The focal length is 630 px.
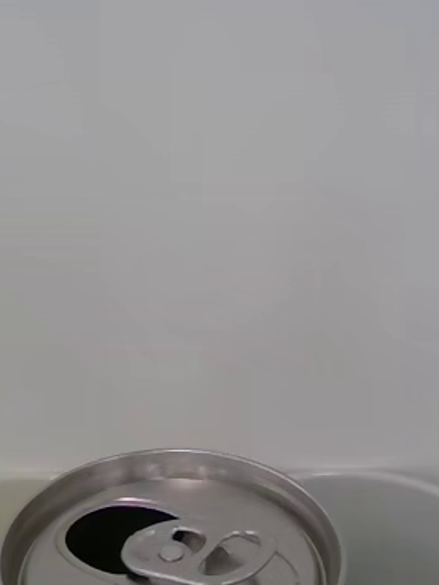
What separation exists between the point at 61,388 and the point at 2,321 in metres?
0.055

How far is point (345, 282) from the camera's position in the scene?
1.086ft

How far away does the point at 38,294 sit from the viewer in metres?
0.360

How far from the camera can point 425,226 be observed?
0.315 m

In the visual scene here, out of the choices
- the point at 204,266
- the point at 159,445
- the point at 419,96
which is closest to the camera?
the point at 419,96

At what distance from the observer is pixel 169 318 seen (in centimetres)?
35.4

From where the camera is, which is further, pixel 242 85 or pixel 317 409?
pixel 317 409

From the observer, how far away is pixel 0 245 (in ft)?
1.153

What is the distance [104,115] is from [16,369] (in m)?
0.164

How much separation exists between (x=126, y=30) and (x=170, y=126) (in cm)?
4.7

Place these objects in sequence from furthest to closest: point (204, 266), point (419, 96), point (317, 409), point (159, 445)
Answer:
point (159, 445) → point (317, 409) → point (204, 266) → point (419, 96)

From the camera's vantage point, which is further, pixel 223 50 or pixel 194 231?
pixel 194 231

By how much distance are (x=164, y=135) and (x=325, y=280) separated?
0.108 metres

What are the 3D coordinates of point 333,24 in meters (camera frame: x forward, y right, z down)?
(0.294, 0.049, -0.115)

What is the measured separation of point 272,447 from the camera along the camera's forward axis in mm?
379

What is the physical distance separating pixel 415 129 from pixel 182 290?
138mm

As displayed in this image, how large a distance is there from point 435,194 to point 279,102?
84mm

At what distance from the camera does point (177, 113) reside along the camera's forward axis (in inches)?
12.31

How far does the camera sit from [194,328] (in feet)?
1.160

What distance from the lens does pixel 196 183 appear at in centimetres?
32.3

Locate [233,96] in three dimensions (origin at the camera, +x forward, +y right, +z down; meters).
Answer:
(0.307, 0.006, -0.090)

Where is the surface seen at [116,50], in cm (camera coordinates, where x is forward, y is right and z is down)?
(31.0, -4.9, -11.3)

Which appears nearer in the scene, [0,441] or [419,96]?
[419,96]
